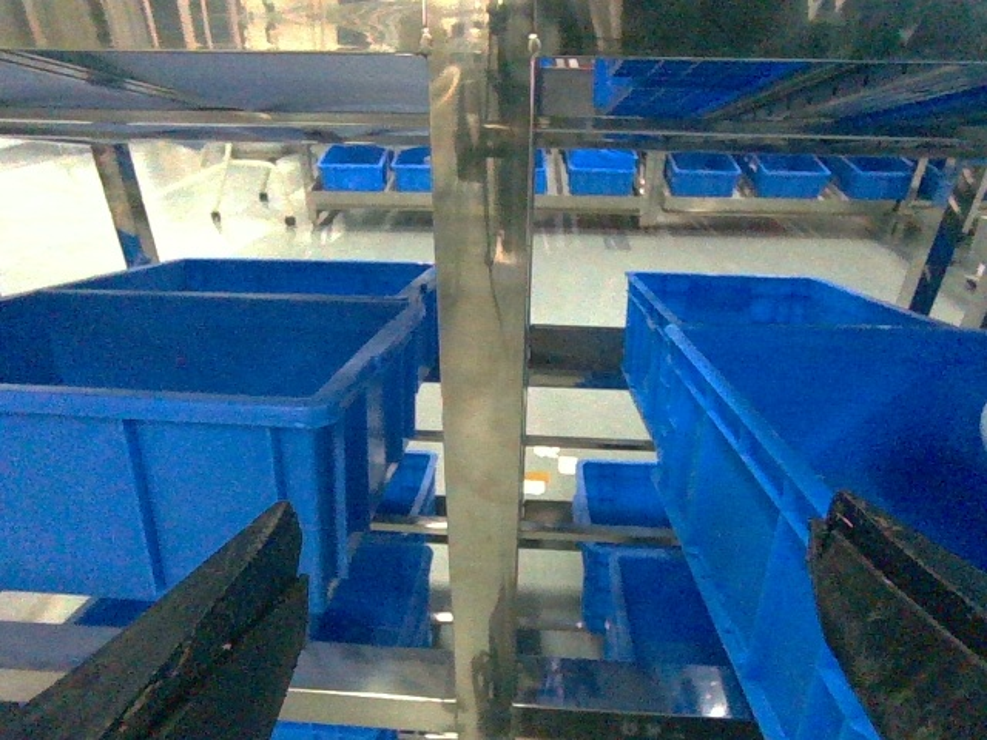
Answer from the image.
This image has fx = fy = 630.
For alignment with the rack at (451, 76), the direction of travel is left.
Looking through the camera, the rack at (451, 76) is about 0.217 m away.
To point right at the rack at (451, 76), the image-frame shift for the gripper is up.
